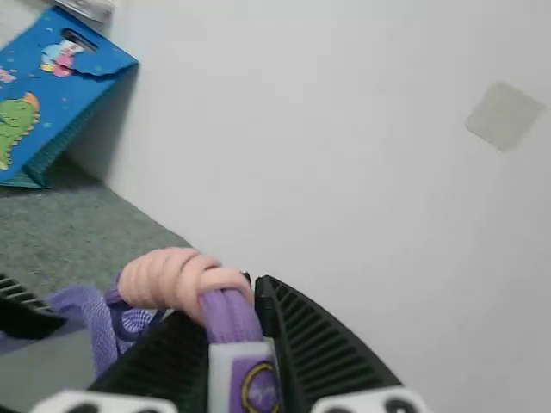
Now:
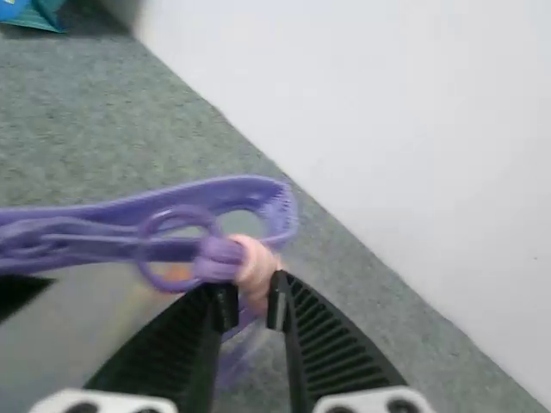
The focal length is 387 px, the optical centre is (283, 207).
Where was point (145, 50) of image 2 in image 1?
[117, 196]
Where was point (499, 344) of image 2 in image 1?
out of view
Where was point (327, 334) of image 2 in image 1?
on the gripper
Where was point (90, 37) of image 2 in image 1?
[70, 190]
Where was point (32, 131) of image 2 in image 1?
[23, 267]
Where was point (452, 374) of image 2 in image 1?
out of view
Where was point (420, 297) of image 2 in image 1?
hidden
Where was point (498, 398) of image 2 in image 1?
out of view
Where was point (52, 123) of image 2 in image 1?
[40, 260]
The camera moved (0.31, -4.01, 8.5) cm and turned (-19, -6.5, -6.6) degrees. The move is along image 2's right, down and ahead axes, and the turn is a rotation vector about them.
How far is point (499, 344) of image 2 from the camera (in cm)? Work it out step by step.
Same point in image 1: out of view, so can't triangulate
Estimated depth: about 46.2 cm
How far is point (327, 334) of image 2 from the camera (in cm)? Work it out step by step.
Same point in image 1: it moves with the camera, so can't triangulate
Estimated depth: about 9.7 cm
